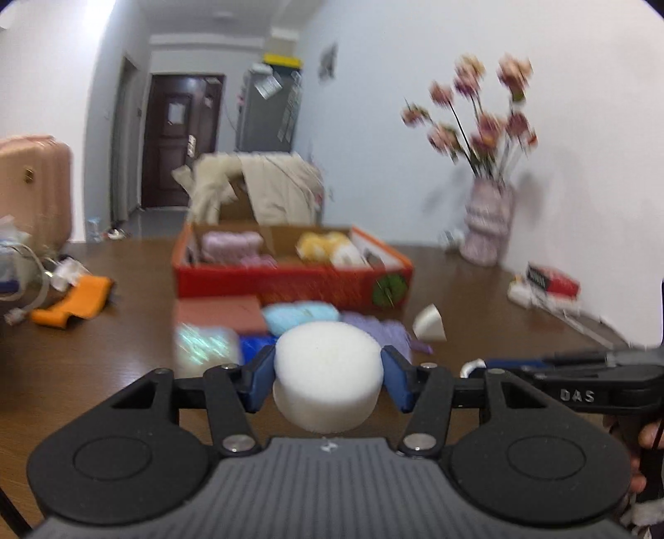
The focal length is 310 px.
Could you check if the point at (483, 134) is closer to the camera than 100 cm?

yes

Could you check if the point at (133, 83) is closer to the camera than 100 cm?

no

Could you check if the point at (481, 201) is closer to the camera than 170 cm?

yes

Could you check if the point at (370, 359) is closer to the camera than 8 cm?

no

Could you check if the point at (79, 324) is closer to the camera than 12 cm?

no

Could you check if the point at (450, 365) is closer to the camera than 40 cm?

yes

